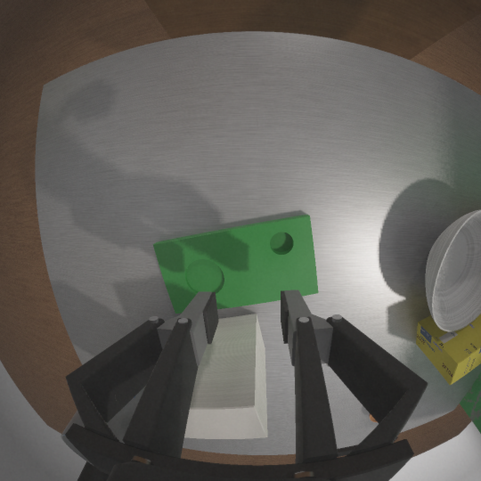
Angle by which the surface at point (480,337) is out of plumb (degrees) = 0 degrees
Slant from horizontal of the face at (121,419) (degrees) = 90 degrees
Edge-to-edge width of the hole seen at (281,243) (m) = 0.018 meters
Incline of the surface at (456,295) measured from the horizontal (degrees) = 51 degrees
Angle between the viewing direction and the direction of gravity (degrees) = 15 degrees
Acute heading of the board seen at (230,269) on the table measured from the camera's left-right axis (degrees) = 11 degrees
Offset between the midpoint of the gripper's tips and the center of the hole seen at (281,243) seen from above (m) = 0.037 meters
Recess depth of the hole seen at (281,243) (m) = 0.007 meters
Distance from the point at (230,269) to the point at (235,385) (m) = 0.087 meters
